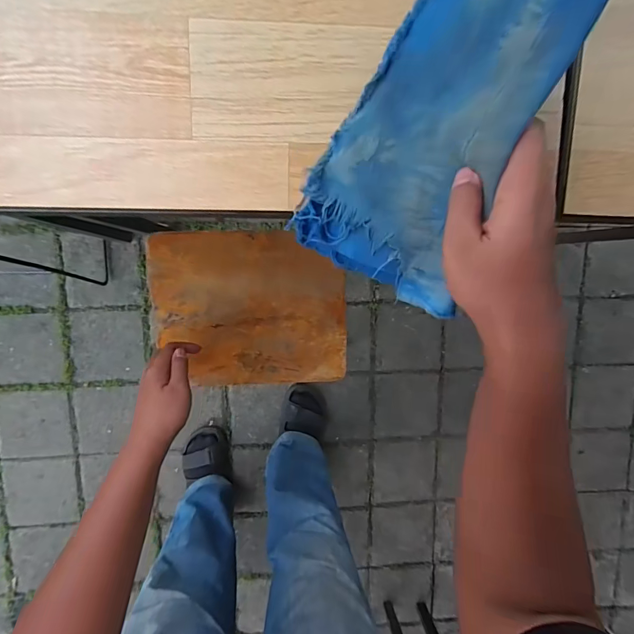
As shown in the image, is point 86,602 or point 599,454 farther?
point 599,454

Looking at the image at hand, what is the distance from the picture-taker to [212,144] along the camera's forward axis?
0.33m

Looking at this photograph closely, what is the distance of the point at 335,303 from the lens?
0.61 m

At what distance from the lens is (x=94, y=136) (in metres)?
0.32

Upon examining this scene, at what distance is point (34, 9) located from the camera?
0.31 m

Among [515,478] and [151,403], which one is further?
[151,403]

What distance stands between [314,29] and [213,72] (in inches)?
3.55

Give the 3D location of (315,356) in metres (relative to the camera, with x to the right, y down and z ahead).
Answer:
(-0.003, 0.065, 0.625)

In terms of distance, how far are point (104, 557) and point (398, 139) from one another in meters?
0.47

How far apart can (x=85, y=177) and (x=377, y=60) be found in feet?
0.85

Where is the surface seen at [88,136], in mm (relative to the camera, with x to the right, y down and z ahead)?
(-187, -147, 317)

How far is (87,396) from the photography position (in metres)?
1.10

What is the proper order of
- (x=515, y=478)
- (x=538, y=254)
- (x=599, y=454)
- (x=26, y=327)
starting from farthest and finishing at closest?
(x=599, y=454) > (x=26, y=327) > (x=515, y=478) > (x=538, y=254)

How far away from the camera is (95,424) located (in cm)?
111.3

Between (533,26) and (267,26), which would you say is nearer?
(533,26)

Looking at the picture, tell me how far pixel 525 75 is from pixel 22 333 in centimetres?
126.6

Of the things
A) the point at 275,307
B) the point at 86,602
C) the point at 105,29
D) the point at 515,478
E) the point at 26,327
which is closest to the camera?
the point at 515,478

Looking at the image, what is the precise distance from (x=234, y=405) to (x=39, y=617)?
79.7 cm

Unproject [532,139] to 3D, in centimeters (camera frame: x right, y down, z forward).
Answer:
(13.2, -10.8, 24.1)

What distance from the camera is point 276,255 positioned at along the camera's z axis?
60.7cm

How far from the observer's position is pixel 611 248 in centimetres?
116.4

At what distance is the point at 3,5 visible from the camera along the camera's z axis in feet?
1.01

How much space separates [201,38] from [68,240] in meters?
0.92
